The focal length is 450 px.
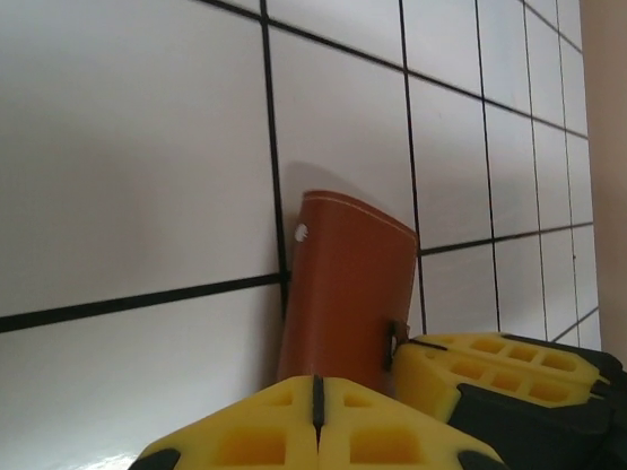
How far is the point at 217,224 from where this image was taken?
15.3 centimetres

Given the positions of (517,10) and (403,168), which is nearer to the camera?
(403,168)

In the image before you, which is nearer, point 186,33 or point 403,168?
point 186,33

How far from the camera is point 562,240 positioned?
0.43m

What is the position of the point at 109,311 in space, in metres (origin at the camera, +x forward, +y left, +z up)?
(0.126, 0.058, -0.022)

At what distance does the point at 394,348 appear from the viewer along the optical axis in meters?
0.18

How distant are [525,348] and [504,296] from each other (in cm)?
17.9

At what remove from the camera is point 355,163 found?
0.21 metres

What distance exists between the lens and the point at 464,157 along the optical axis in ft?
0.95

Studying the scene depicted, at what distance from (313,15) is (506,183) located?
0.704 feet

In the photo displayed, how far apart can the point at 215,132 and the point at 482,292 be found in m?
0.22

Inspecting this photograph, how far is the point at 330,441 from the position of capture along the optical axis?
66mm

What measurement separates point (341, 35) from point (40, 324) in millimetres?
169

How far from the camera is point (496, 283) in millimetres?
317

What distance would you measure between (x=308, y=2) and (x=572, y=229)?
0.39 meters

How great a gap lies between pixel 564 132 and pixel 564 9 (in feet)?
0.45

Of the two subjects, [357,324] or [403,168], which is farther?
[403,168]

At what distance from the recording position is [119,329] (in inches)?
5.04

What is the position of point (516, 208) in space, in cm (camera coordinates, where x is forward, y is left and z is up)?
(35.0, -16.0, 2.1)

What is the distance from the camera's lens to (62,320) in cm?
11.8

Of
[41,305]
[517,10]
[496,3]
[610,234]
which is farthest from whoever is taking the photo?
[610,234]

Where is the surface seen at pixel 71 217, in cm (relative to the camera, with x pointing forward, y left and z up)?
(12.0, 6.6, 0.5)

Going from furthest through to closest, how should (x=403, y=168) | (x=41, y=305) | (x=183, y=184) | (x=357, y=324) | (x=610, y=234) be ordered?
(x=610, y=234) > (x=403, y=168) > (x=357, y=324) > (x=183, y=184) > (x=41, y=305)
